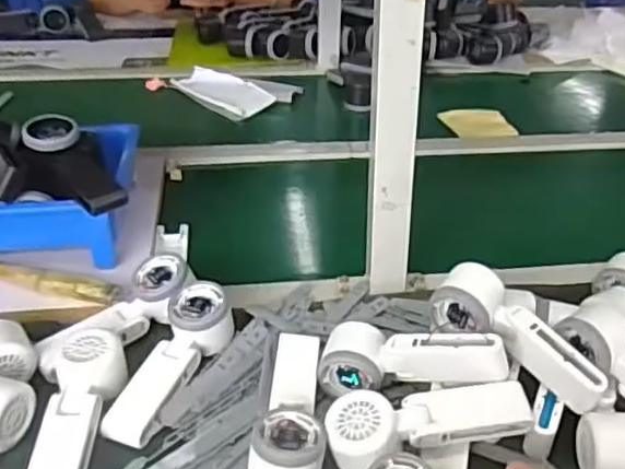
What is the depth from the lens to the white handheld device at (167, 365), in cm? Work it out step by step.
Edge pixels: (220, 286), (129, 448)
True size parallel to the image plane ~ 17.1 cm
Apparent size = sqrt((220 - 129)**2 + (448 - 286)**2) = 186 px
Focal length ~ 690 px
Distance = focal length * true size / apparent size = 690 * 17.1 / 186 = 63.4 cm
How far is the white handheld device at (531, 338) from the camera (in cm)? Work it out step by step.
Edge pixels: (439, 285), (609, 388)
True size parallel to the image plane ~ 17.9 cm
Apparent size = sqrt((609 - 439)**2 + (388 - 285)**2) = 199 px
Distance = focal length * true size / apparent size = 690 * 17.9 / 199 = 62.1 cm
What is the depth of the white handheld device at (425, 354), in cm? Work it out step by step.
Edge pixels: (318, 363), (504, 346)
True size parallel to the image plane ~ 16.9 cm
Apparent size = sqrt((504 - 318)**2 + (363 - 346)**2) = 187 px
Distance = focal length * true size / apparent size = 690 * 16.9 / 187 = 62.4 cm
